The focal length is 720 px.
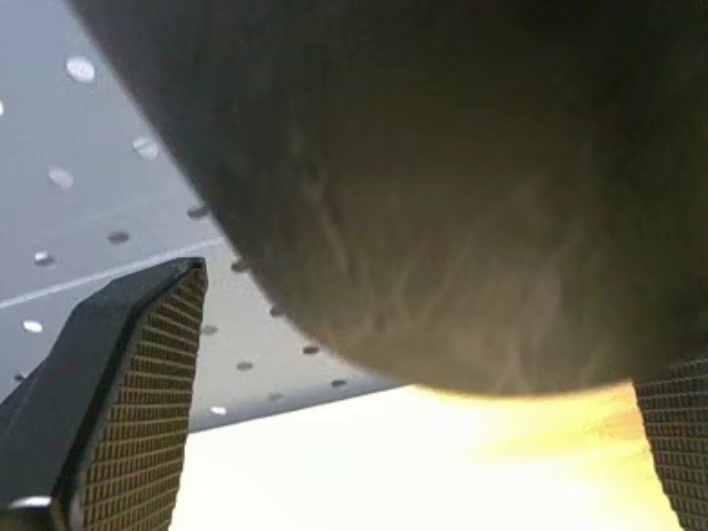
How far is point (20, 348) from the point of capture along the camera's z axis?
8.78 inches

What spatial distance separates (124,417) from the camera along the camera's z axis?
2.69 inches

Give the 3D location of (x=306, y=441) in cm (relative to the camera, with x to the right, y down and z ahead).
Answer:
(-1.6, 6.0, 24.9)

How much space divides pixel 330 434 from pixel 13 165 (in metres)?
0.136

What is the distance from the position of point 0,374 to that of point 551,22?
227 millimetres

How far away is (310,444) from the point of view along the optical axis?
24.7 cm

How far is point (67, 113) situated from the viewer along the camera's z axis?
0.153m

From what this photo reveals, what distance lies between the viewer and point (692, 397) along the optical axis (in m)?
0.082

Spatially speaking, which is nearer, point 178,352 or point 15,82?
point 178,352

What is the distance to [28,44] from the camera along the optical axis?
13.9 centimetres

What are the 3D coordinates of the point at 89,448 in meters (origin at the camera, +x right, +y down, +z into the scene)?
(-0.023, 0.016, 0.062)

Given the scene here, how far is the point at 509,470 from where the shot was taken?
8.54 inches

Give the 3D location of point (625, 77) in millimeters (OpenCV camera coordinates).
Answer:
(24, -16, 61)

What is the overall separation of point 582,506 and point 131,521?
16.4 cm

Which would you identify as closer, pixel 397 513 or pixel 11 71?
pixel 11 71

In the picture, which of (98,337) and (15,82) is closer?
(98,337)

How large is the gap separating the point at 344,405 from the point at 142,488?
181 millimetres

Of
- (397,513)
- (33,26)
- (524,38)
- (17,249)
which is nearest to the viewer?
(524,38)

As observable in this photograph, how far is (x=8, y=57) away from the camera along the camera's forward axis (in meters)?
0.142

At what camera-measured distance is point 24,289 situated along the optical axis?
0.200 m

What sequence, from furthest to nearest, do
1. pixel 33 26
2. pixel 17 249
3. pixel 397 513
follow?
pixel 397 513 → pixel 17 249 → pixel 33 26

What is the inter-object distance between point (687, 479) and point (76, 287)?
0.166 metres

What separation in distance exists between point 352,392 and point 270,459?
1.43 inches
